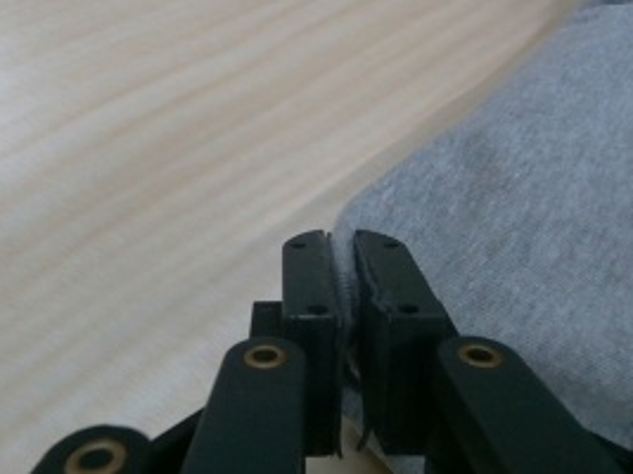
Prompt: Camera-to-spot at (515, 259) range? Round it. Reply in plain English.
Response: That's 13 cm.

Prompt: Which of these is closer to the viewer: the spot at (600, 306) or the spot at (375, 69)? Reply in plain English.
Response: I'd say the spot at (600, 306).

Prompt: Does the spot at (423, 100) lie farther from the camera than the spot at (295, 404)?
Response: Yes

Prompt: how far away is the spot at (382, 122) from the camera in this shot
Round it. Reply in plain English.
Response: Roughly 17 cm from the viewpoint.

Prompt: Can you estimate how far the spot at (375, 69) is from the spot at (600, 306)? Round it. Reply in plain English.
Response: Straight line: 11 cm.

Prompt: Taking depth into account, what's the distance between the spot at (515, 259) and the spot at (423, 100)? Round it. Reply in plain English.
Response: 7 cm or so.

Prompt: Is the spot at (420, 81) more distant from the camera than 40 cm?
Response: No

